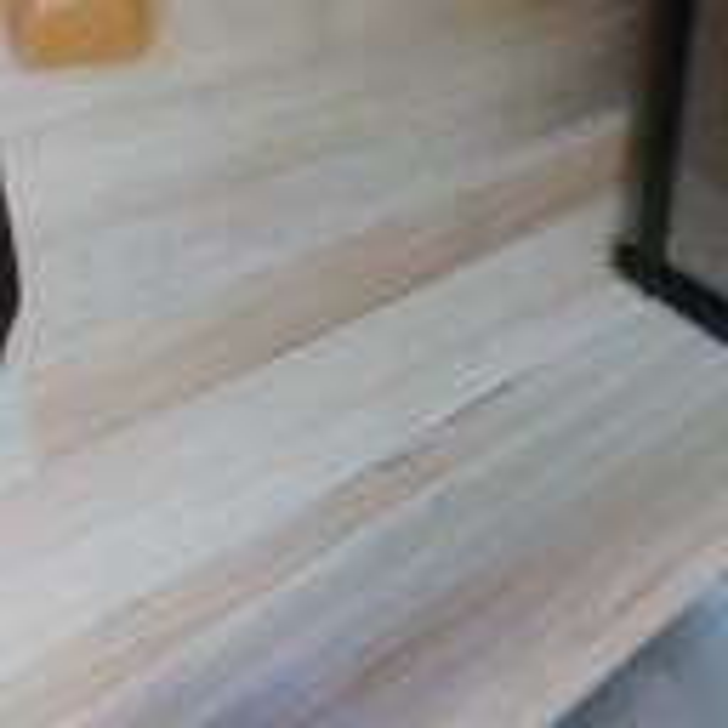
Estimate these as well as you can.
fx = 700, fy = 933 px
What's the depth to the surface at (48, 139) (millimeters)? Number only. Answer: 278
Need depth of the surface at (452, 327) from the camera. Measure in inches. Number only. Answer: 16.6
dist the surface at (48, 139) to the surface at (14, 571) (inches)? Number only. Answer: 5.8
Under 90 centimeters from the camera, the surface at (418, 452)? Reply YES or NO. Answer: YES
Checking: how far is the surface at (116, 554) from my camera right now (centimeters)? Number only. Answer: 34.8
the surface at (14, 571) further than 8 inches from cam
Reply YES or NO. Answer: YES
